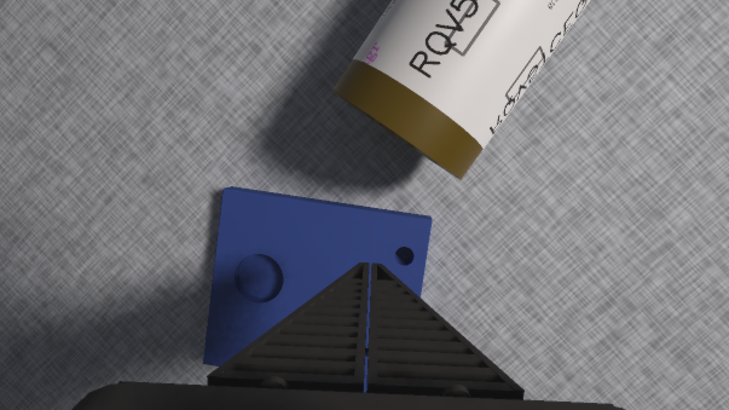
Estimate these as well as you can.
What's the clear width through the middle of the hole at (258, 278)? 2.5cm
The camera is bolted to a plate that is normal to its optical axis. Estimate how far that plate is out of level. 10 deg
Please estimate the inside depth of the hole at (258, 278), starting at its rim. 0.6cm
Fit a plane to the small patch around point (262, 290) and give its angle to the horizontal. 1 deg
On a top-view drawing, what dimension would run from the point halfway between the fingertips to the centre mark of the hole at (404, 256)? 1.6cm
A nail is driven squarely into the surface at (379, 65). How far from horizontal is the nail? 55 deg
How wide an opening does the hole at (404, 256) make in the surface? 0.9cm
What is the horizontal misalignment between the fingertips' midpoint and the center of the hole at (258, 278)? 6.5cm
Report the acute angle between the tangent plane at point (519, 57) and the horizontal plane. 39 deg
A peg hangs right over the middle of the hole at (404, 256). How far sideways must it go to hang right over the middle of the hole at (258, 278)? 7.4cm
